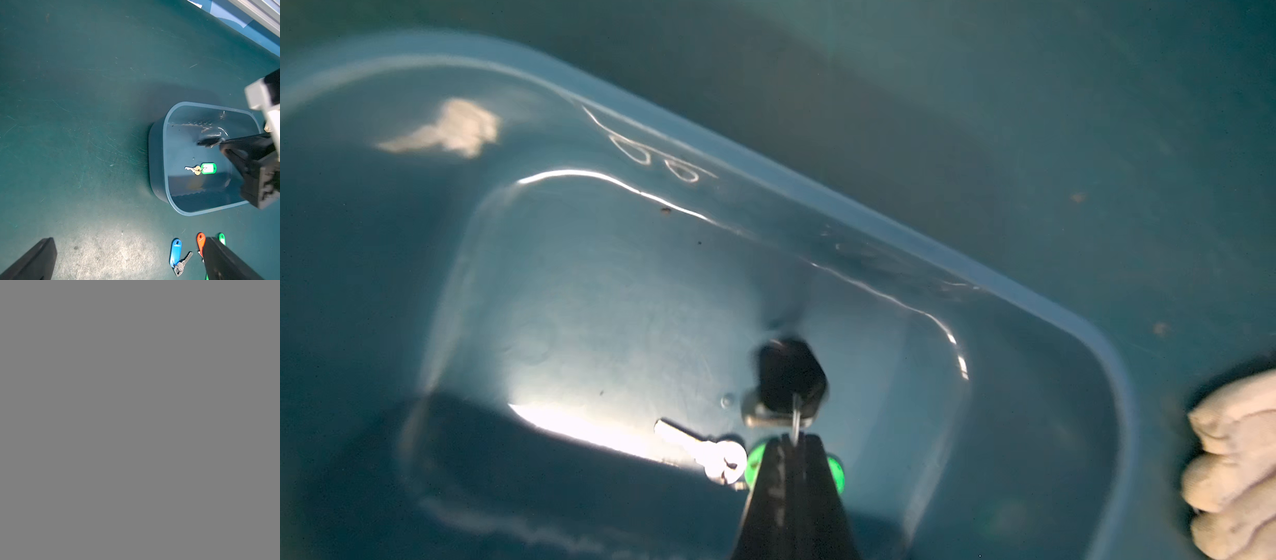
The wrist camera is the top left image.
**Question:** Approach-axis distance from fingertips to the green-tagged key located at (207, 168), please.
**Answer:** 21.8 centimetres more.

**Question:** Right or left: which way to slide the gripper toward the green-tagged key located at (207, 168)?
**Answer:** right

